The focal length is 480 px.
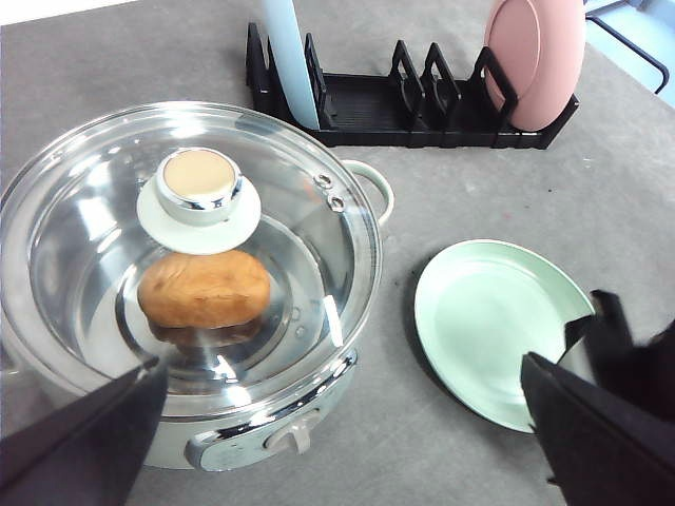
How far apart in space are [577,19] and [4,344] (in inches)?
22.42

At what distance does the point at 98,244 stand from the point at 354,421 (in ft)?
0.823

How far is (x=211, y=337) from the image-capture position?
1.273 ft

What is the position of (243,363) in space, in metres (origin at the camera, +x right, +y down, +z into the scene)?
(-0.088, 0.090, 0.389)

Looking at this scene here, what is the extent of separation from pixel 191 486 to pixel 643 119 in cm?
82.5

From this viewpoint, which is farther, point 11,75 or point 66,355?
point 11,75

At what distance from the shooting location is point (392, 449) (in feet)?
1.325

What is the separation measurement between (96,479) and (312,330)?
31.5cm

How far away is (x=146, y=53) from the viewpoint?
1.989ft

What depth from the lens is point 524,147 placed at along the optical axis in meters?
0.667

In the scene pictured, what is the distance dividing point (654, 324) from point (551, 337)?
0.142 m

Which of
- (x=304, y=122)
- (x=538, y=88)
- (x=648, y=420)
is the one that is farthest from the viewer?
(x=538, y=88)

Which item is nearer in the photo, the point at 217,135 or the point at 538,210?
the point at 217,135

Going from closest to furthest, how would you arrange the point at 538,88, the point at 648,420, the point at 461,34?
the point at 648,420
the point at 538,88
the point at 461,34

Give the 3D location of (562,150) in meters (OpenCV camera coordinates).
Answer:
(0.302, -0.146, 0.687)

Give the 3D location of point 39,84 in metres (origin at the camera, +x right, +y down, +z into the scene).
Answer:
(-0.349, -0.188, 0.538)

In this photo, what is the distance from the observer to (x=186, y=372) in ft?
1.228

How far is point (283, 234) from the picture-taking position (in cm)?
44.3

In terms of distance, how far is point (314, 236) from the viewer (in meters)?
0.420

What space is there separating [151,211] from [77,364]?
0.093 meters

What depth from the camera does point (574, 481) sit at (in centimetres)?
9.2

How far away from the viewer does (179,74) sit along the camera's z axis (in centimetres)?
59.8

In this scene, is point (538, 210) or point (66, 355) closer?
point (66, 355)
